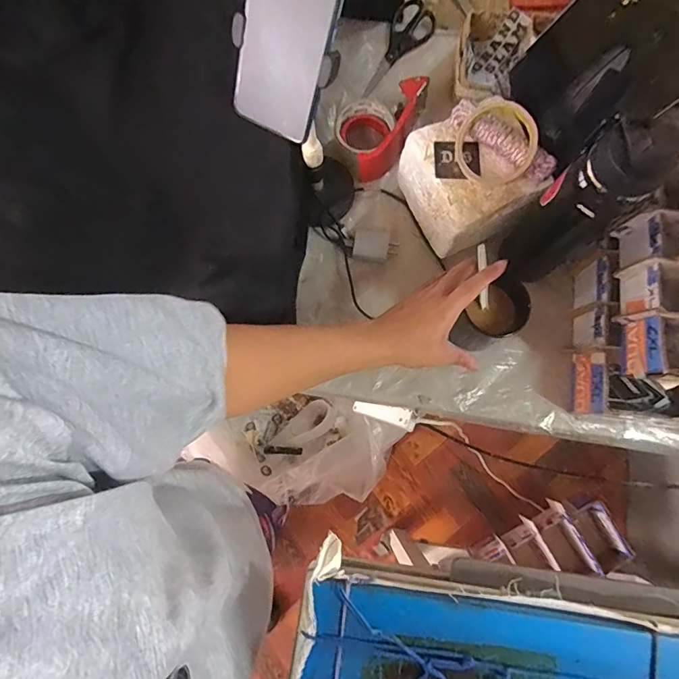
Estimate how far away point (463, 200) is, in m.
0.533
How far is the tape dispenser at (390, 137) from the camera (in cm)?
64.5
